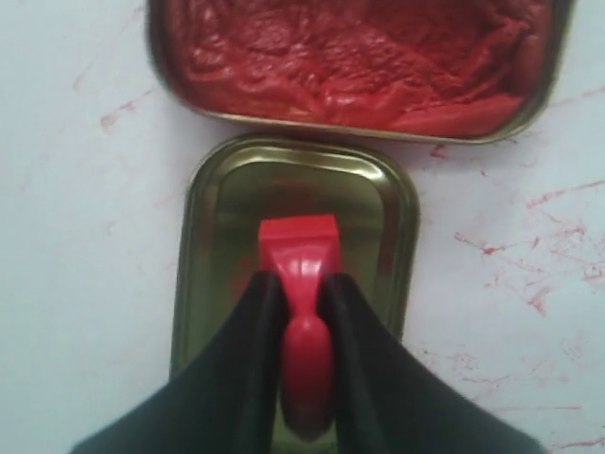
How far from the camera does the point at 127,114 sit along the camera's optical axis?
0.563 ft

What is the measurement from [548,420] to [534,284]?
0.058m

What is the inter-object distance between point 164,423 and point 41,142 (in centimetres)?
14.4

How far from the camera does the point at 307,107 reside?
0.526 ft

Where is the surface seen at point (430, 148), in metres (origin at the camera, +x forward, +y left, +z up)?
(0.176, -0.049, 0.022)

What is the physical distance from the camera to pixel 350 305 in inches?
3.88

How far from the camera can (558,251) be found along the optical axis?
182 mm

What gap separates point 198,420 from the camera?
0.206 feet

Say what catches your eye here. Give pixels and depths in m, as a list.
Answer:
- stamp [300,248]: 0.115 m

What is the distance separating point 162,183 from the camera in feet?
0.575

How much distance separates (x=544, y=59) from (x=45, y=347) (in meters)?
0.209

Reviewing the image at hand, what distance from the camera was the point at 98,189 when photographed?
175mm

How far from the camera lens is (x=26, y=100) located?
0.170 meters

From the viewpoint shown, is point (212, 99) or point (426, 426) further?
point (212, 99)

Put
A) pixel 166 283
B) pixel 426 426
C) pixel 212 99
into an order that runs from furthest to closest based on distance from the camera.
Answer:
pixel 166 283 → pixel 212 99 → pixel 426 426

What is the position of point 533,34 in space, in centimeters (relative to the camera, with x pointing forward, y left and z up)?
(15.6, -7.7, 5.7)

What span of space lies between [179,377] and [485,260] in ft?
0.460
